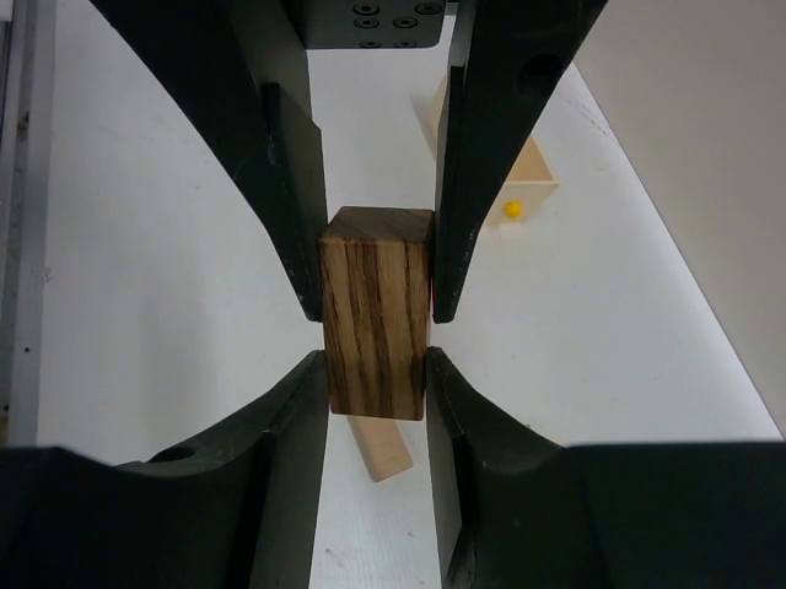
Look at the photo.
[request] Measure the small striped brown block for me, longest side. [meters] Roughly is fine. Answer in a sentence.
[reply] In the real world, the longest dimension of the small striped brown block is about 0.07 m.
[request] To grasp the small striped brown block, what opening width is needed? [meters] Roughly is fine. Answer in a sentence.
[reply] The real-world width of the small striped brown block is close to 0.03 m.
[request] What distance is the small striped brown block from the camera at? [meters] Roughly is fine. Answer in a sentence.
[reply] The small striped brown block appears at a camera distance of 0.13 m.
